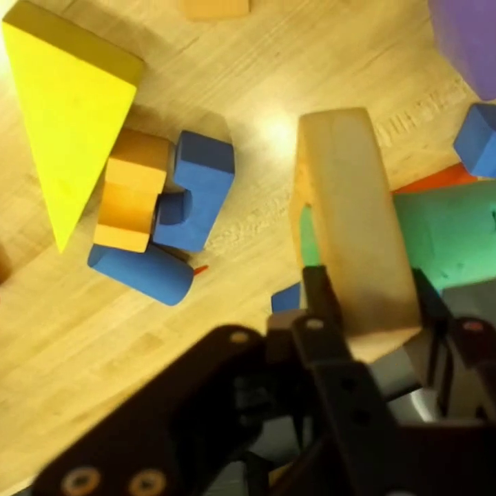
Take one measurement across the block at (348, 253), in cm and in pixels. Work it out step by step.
True span ≈ 8.8 cm
Edges: (318, 111), (372, 362)
Span in pixels = √((372 - 318)² + (362 - 111)²) = 257 px
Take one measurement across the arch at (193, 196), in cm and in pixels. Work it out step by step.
True span ≈ 8.2 cm
Edges: (178, 248), (212, 138)
Span in pixels = √((212 - 178)² + (248 - 138)²) = 115 px
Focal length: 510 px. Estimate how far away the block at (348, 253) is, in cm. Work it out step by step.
Depth = focal length · true span / span in pixels = 510 · 8.8 / 257 = 17.5 cm
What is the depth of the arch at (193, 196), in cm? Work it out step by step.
Depth = focal length · true span / span in pixels = 510 · 8.2 / 115 = 36.4 cm
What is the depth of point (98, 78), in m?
0.28
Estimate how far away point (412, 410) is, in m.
2.35
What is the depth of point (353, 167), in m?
0.17
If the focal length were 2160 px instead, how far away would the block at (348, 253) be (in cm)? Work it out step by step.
Depth = focal length · true span / span in pixels = 2160 · 8.8 / 257 = 74.0 cm
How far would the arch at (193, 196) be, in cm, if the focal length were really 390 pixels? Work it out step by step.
Depth = focal length · true span / span in pixels = 390 · 8.2 / 115 = 27.8 cm
